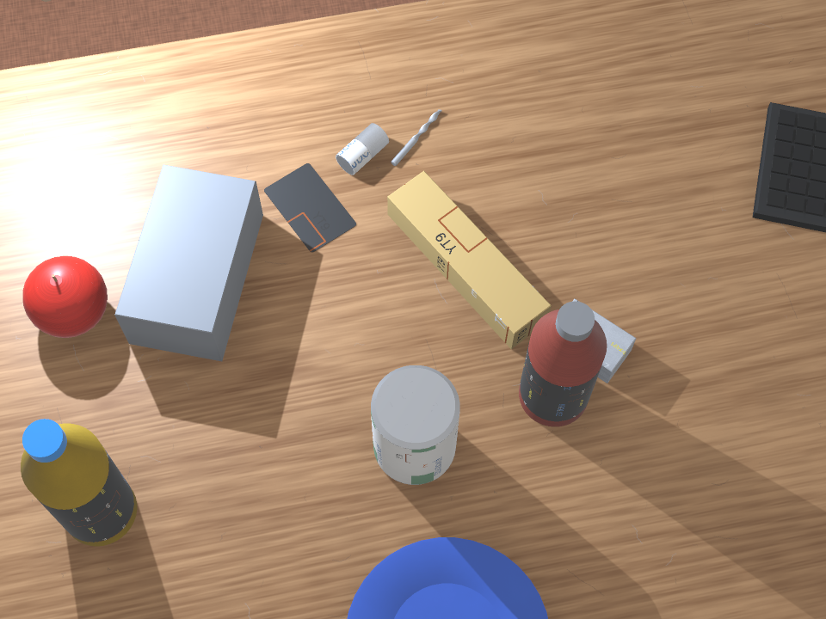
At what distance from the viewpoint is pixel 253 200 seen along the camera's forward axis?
3.979 feet

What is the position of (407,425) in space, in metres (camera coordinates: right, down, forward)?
(-0.005, 0.095, 1.067)

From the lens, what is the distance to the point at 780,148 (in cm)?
128.5

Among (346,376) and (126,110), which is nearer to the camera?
(346,376)

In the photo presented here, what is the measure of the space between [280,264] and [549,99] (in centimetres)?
32.6

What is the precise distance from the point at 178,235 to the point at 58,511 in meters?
0.282

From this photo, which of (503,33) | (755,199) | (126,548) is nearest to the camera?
(126,548)

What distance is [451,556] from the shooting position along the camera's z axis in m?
1.122

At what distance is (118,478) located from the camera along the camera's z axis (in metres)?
1.075

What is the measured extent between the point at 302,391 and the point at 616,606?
1.111 ft

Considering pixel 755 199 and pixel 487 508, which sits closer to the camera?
pixel 487 508

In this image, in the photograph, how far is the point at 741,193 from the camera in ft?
4.210

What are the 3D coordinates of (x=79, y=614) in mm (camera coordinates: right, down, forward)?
(-285, 261, 1112)

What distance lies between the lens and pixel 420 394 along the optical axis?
3.536 feet

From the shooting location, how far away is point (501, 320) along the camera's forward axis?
1.185m

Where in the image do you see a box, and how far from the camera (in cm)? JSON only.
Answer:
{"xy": [467, 259], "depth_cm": 120.9}

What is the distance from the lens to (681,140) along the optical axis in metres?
1.307

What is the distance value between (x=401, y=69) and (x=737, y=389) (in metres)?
0.470
